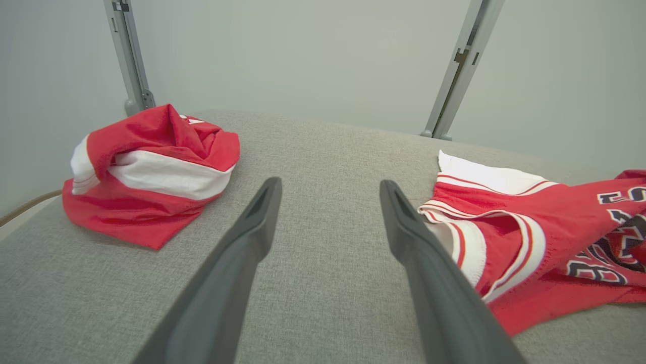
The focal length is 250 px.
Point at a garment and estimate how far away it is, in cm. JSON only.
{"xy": [153, 163], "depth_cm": 19.6}
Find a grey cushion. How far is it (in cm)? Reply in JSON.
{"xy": [91, 287], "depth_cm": 17.6}
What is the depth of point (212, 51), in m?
0.76
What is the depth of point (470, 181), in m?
0.31
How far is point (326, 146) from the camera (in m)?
0.37
